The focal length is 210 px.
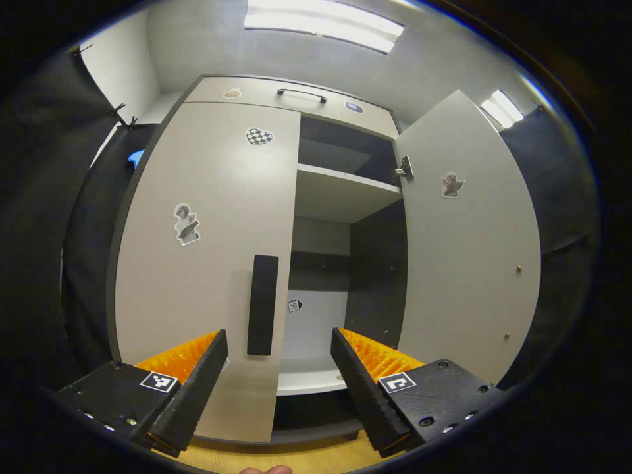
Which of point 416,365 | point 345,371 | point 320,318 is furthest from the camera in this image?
point 320,318

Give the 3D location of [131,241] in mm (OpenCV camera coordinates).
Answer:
(-240, 6, 199)

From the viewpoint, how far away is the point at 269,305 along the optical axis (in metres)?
0.221

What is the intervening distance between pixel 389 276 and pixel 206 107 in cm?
52.7

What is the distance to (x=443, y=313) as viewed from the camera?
0.857ft

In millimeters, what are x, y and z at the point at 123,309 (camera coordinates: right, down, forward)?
(-249, 110, 173)

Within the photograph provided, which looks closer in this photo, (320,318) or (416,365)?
(416,365)

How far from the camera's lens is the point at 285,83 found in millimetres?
361

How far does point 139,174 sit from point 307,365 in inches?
24.49

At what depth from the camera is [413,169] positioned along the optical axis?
1.182 feet

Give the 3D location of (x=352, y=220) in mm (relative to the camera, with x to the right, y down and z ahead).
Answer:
(104, -54, 588)

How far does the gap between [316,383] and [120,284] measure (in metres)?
0.397

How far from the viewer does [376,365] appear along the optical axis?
0.294 feet

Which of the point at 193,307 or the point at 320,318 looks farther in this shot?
the point at 320,318

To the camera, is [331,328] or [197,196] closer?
[197,196]

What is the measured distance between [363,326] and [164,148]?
595mm

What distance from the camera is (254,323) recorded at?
212 millimetres

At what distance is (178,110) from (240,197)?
250 millimetres

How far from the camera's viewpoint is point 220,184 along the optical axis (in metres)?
0.261

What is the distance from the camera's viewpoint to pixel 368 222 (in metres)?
0.534

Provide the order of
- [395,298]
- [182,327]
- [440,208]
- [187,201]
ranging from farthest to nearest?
[395,298] > [440,208] > [187,201] > [182,327]

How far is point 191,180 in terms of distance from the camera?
247mm

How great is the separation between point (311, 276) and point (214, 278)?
0.360m
